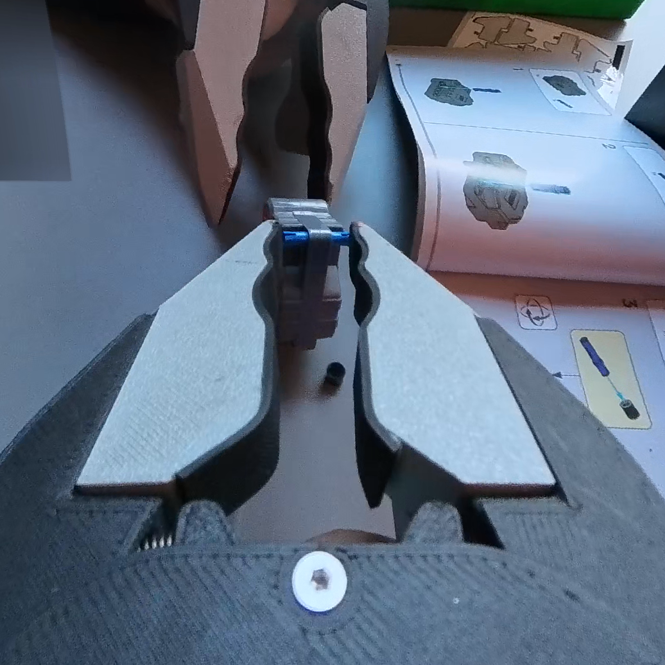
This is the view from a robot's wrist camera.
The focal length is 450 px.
<question>Tell me how far it is between the spot at pixel [309, 272] and the grey lego assembly seen at [306, 291]. Use cm.</question>
<answer>0.8 cm</answer>
<question>Tell me how far it is between the spot at pixel [574, 95] and the spot at pixel [610, 163].
A) 8.5 cm
B) 17.9 cm
C) 37.7 cm
D) 79.7 cm</question>
<answer>A</answer>
<question>Tell me how far it is between the spot at pixel [185, 83] and the spot at pixel [122, 211].
A) 2.1 cm
B) 8.2 cm
C) 4.2 cm</question>
<answer>B</answer>
<question>Tell me how far it is between the spot at pixel [569, 259] and the spot at pixel [326, 476].
A) 20.6 cm
B) 32.4 cm
C) 13.0 cm
D) 8.3 cm</question>
<answer>C</answer>
<question>Does the spot at pixel [569, 259] or the grey lego assembly seen at [306, 291] sit farther from the camera?
A) the grey lego assembly seen at [306, 291]
B) the spot at pixel [569, 259]</question>
<answer>B</answer>
<question>From the camera's point of view, which is nearer: the spot at pixel [326, 476] or the spot at pixel [610, 163]?
A) the spot at pixel [610, 163]
B) the spot at pixel [326, 476]</question>
<answer>B</answer>
<question>At what distance from the camera does the spot at pixel [185, 83] appear?
A) 15.5 cm
B) 29.9 cm</question>
<answer>A</answer>
